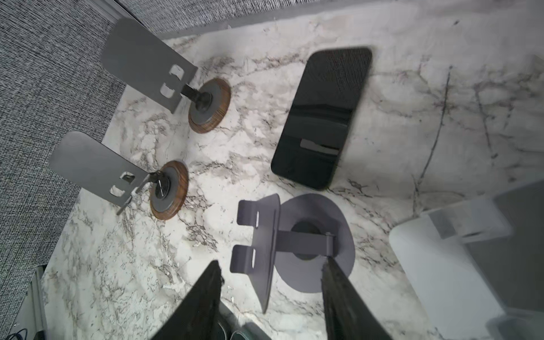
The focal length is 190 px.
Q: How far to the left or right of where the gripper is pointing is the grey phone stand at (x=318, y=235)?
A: Around 4.7cm to the right.
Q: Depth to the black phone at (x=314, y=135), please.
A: It's 20.3cm away.
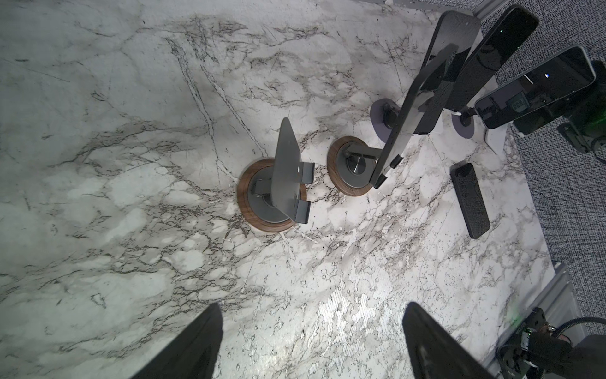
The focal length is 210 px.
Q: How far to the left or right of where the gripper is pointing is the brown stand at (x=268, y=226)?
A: Around 5.3cm to the left.
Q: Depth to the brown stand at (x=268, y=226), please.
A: It's 27.6cm away.
